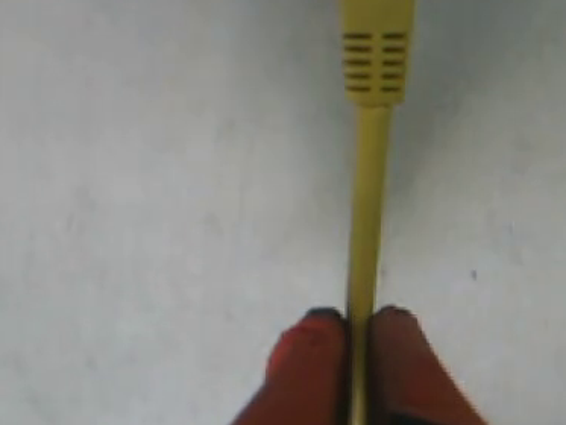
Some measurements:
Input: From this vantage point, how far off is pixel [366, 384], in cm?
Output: 10.5 cm
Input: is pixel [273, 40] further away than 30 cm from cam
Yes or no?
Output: No
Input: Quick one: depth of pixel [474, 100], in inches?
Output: 5.7 in
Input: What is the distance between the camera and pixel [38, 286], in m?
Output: 0.158 m
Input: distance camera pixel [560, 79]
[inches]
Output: 5.6 in
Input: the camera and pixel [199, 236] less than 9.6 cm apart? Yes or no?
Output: No
